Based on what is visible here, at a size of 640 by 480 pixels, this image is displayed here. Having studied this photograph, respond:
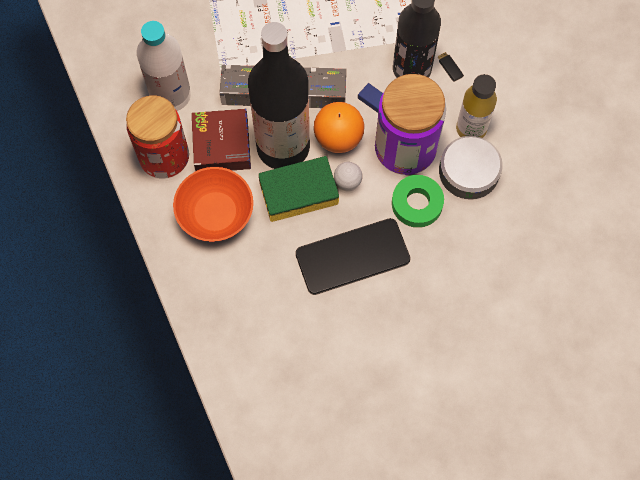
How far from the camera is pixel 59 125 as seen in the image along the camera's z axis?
2.424 meters

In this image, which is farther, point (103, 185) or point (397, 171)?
point (103, 185)

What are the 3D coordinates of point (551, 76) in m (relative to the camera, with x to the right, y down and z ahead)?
(0.337, -0.238, 1.516)

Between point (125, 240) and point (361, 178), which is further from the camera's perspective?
point (125, 240)

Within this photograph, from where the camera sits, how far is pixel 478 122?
55.97 inches

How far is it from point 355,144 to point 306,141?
69 millimetres

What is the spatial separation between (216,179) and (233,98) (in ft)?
0.409

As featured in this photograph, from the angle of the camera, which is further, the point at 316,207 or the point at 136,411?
the point at 136,411

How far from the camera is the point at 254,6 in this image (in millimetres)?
1557

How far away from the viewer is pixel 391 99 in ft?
4.408

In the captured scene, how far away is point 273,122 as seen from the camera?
132.6 centimetres

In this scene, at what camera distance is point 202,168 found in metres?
1.449

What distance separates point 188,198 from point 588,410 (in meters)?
0.604

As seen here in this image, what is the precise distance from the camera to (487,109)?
4.568ft

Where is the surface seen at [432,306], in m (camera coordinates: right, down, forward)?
(0.151, 0.089, 1.396)

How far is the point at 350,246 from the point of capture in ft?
4.648

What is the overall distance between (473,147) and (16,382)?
123.5cm
